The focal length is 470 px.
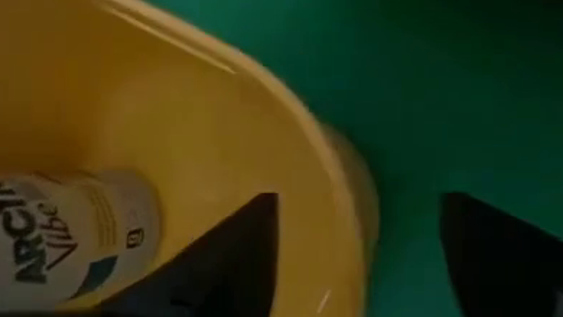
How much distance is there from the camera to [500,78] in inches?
7.04

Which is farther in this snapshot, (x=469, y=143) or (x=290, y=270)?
(x=290, y=270)

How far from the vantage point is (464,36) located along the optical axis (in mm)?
184

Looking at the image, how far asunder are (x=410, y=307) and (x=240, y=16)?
152 millimetres

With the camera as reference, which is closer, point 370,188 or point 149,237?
point 370,188

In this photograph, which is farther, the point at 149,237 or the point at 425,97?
the point at 149,237

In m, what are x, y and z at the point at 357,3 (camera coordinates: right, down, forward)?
(0.034, -0.069, 0.201)

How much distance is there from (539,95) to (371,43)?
71 millimetres

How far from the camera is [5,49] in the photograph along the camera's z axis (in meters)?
0.189

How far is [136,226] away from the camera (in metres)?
0.216

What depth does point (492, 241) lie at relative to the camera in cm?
7.8

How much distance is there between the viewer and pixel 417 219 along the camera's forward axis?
19.2 cm

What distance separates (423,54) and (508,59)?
3.3cm

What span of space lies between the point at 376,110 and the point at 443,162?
0.036m

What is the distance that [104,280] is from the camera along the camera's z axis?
0.197 meters

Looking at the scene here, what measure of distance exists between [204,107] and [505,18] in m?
0.139

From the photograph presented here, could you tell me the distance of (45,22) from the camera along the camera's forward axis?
7.26 inches

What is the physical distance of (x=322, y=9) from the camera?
208 millimetres

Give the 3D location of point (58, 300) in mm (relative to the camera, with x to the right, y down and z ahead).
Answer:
(-81, 51, 178)

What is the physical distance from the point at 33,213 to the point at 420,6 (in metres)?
0.170

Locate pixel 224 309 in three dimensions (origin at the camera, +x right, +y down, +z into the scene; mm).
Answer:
(-8, 21, 67)
